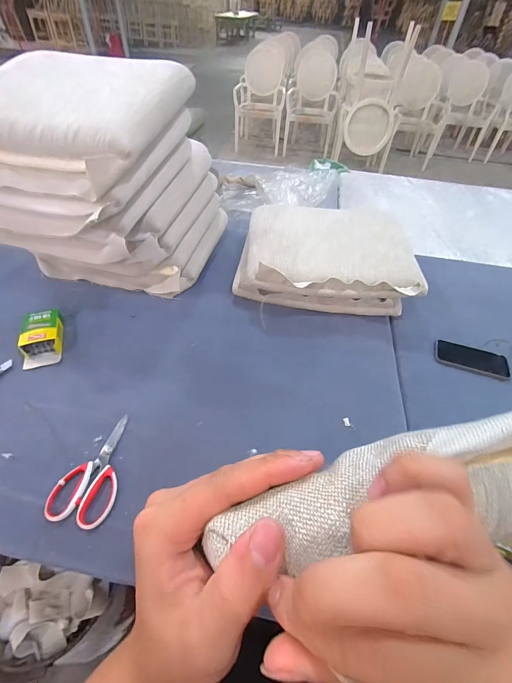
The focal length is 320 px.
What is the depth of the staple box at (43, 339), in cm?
74.9
